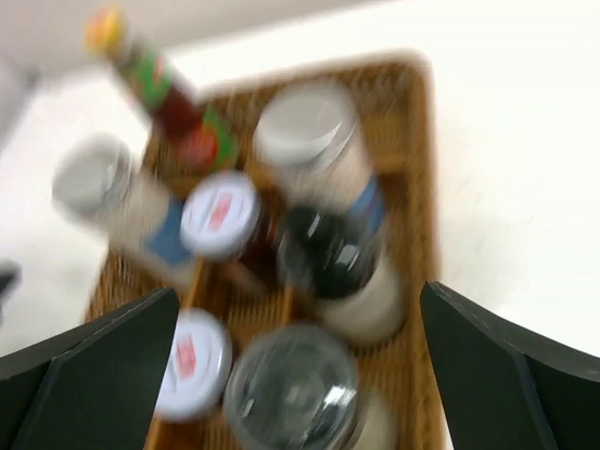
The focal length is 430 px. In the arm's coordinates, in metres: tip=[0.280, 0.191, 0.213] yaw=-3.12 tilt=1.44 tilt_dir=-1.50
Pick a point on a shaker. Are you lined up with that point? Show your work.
Shaker: pixel (292, 393)
Where the gripper would land, going straight down: (396, 399)
Error right in the image ≈ -0.028 m
Error up in the image ≈ -0.017 m
Image right, in the arm's axes = (cos(yaw), sin(yaw)) = (cos(-3.12), sin(-3.12)) = (-1.000, -0.022)
Image up, in the arm's axes = (-sin(yaw), cos(yaw)) = (0.022, -1.000)
Move = error right · image right + error up · image up = -0.028 · (-1.000, -0.022) + (-0.017) · (0.022, -1.000) = (0.028, 0.018) m
Goal = tip + move = (0.280, 0.191) + (0.028, 0.018) = (0.308, 0.209) m
Length of the move = √(0.028² + 0.018²) = 0.033 m
Lined up (within 0.02 m)? 0.033 ≥ 0.02, so no
